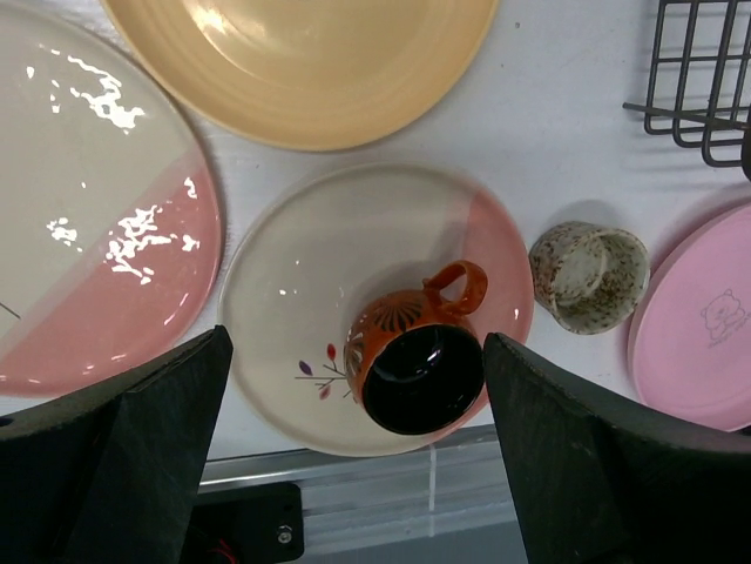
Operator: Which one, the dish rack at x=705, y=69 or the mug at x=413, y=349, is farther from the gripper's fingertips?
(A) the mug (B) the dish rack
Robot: (B)
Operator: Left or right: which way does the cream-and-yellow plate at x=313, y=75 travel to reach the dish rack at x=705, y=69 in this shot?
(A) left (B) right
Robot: (B)
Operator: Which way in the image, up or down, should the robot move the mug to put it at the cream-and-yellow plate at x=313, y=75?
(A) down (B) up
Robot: (B)
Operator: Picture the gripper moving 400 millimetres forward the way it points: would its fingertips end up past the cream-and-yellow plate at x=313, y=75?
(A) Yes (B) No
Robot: (A)
